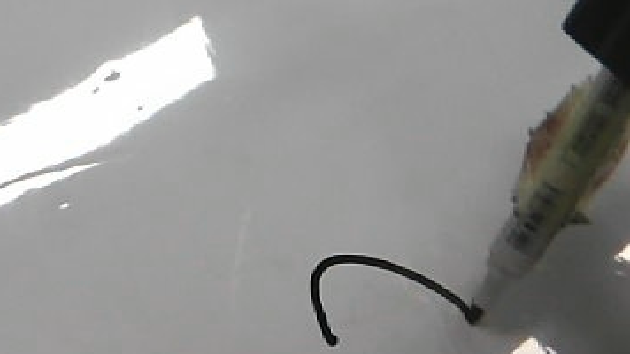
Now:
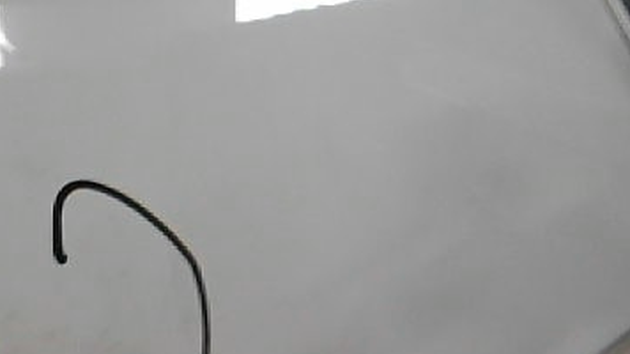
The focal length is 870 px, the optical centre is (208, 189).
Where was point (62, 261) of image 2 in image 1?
[334, 339]
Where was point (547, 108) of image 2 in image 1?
out of view
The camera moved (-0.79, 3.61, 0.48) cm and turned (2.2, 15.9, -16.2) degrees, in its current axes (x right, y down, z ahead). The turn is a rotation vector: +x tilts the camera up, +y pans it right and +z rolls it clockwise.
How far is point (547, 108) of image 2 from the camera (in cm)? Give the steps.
Same point in image 1: out of view, so can't triangulate
Depth ≈ 49.1 cm
